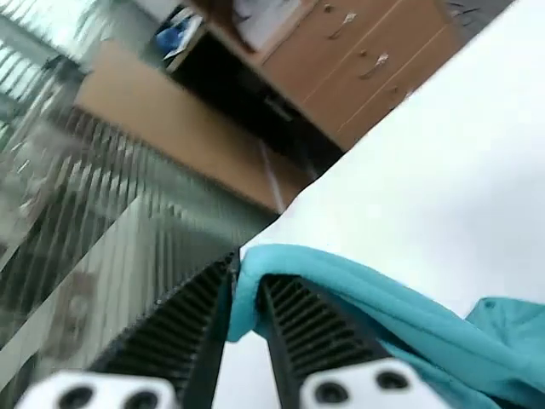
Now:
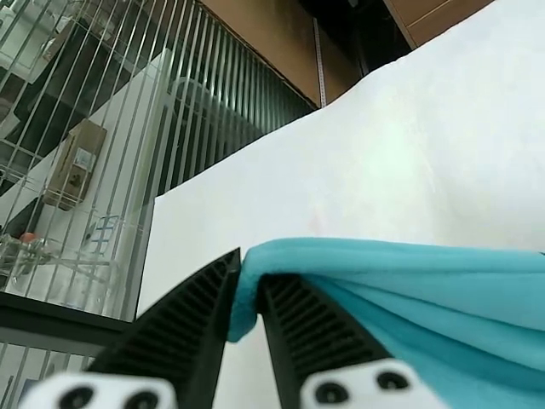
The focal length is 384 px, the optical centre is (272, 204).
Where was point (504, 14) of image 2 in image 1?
[376, 143]
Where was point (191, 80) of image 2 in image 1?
[166, 215]
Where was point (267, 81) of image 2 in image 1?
[230, 199]
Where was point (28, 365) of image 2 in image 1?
out of view
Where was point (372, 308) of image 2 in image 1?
hidden
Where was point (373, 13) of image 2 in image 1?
[308, 125]
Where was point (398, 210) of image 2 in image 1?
hidden
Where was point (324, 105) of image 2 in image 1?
[282, 209]
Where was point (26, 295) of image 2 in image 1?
out of view
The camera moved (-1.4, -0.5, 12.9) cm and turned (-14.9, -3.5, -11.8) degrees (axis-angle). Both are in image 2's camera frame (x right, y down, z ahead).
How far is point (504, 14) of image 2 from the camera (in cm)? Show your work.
Match in image 1: (376, 143)
Lens distortion: small
Corrected for the turn = (376, 143) rotated by (14.9, 3.5, 11.8) degrees = (432, 60)
Shift in x = 432 - 504 = -72 px
Pixels from centre = 432 - 272 = 160 px
Depth = (focal length * move right - pixels from centre * move ahead) / shift = (384 * (-1.4) - 160 * 12.9) / (-72) = (-537.6 - 2064) / (-72) = -2601.6 / (-72) = 36.1 cm
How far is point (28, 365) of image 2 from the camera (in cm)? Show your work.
Match in image 1: out of view, so can't triangulate
Depth by eye ≈ 45.3 cm
